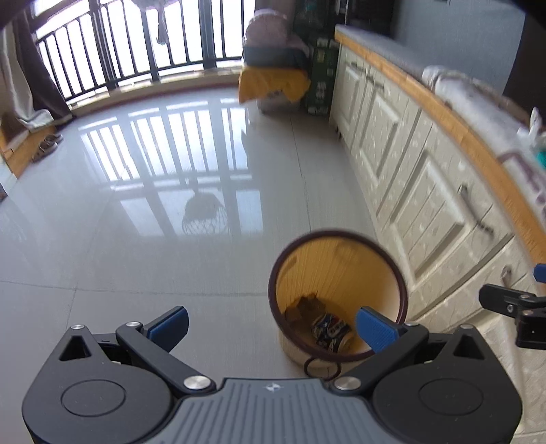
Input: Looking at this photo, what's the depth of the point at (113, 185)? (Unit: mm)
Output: It's about 952 millimetres away.
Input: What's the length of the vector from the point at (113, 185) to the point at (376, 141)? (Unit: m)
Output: About 1.067 metres.
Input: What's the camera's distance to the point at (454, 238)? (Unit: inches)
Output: Depth: 15.4 inches.
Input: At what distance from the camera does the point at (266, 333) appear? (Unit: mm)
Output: Depth: 629 millimetres.
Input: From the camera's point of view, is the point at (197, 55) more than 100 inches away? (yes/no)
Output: No.
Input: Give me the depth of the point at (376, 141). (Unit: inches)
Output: 27.6 inches, roughly.
